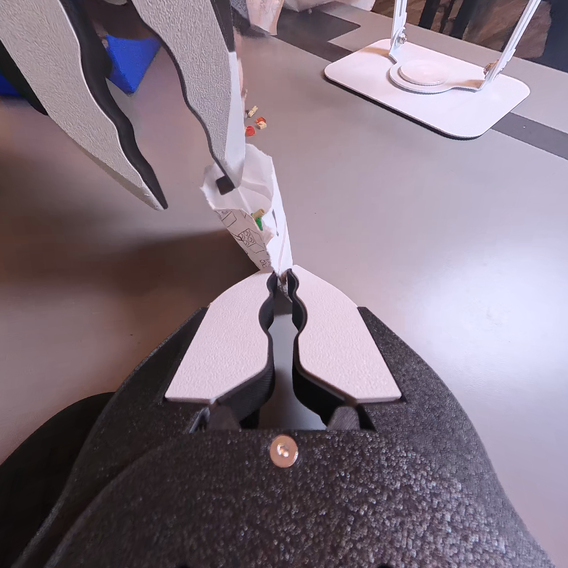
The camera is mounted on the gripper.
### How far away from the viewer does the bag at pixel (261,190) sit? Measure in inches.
5.0

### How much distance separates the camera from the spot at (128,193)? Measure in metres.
0.233

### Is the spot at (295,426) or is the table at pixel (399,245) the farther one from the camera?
table at pixel (399,245)

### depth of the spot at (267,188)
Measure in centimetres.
12.5

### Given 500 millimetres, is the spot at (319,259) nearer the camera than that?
yes

